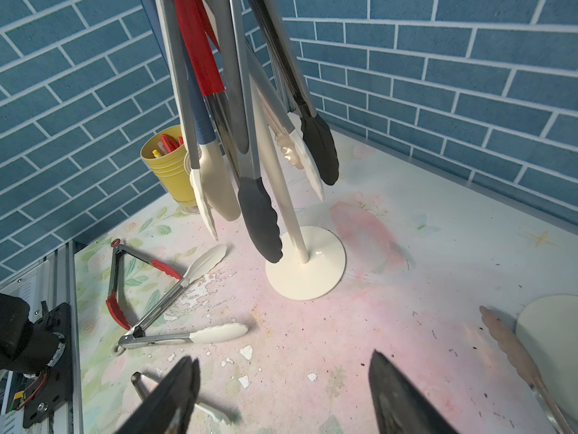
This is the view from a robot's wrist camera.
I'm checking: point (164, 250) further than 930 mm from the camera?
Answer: No.
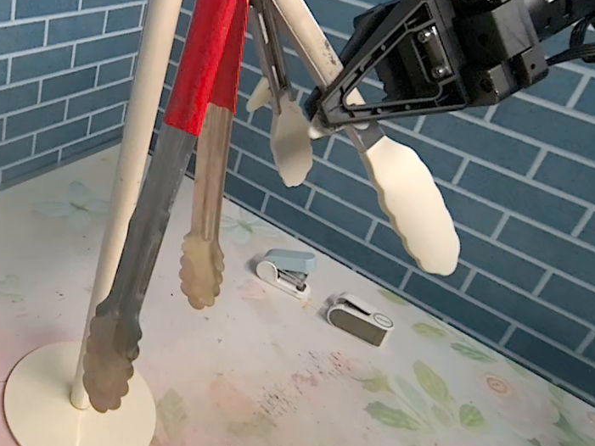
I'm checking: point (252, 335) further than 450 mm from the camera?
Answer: Yes.
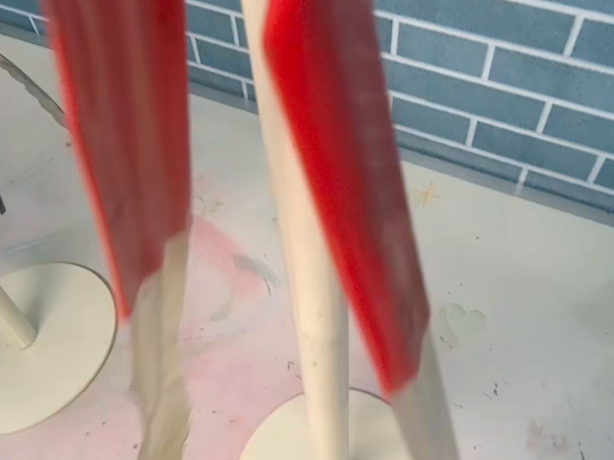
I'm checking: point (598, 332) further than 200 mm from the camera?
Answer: Yes.
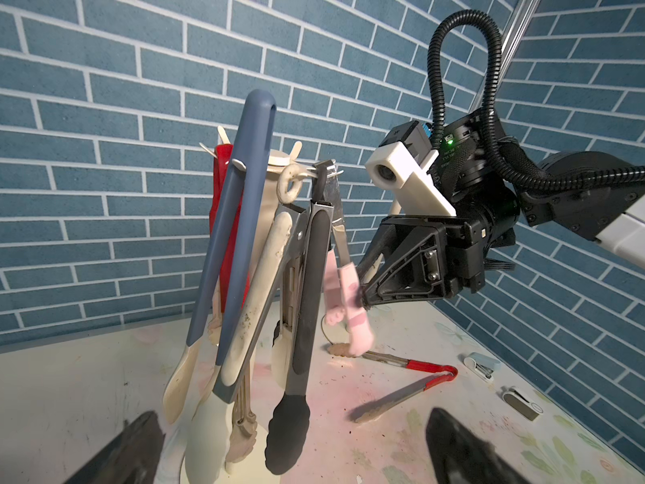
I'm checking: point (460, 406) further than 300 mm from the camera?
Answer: Yes.
